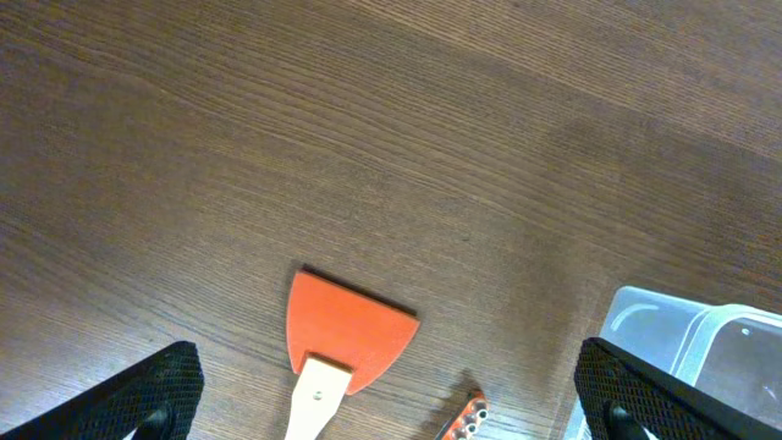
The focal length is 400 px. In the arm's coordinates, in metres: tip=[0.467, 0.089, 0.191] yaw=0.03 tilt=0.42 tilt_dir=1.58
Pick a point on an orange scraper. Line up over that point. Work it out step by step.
Orange scraper: at (351, 334)
Going straight down, the gripper lands at: (389, 256)
Error right in the image: about -0.028 m
Error up in the image: about -0.057 m
Image right, in the arm's axes = (cos(yaw), sin(yaw)) = (cos(0.03), sin(0.03)) = (1.000, 0.030)
Image up, in the arm's axes = (-sin(yaw), cos(yaw)) = (-0.030, 1.000)
Move = error right * image right + error up * image up = -0.028 * (1.000, 0.030) + (-0.057) * (-0.030, 1.000) = (-0.026, -0.058) m
New position = tip + move = (0.467, 0.089) + (-0.026, -0.058) = (0.441, 0.031) m
Length of the move = sqrt((-0.026)^2 + (-0.058)^2) = 0.064 m
Already lined up (within 0.02 m)? 0.064 >= 0.02, so no
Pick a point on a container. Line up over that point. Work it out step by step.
Container: at (726, 352)
Going straight down, the gripper lands at: (389, 256)
Error right in the image: about 0.260 m
Error up in the image: about -0.073 m
Image right, in the arm's axes = (cos(yaw), sin(yaw)) = (cos(0.03), sin(0.03)) = (1.000, 0.030)
Image up, in the arm's axes = (-sin(yaw), cos(yaw)) = (-0.030, 1.000)
Move = error right * image right + error up * image up = 0.260 * (1.000, 0.030) + (-0.073) * (-0.030, 1.000) = (0.262, -0.065) m
New position = tip + move = (0.467, 0.089) + (0.262, -0.065) = (0.729, 0.024) m
Length of the move = sqrt(0.262^2 + (-0.065)^2) = 0.270 m
Already lined up (within 0.02 m)? 0.270 >= 0.02, so no
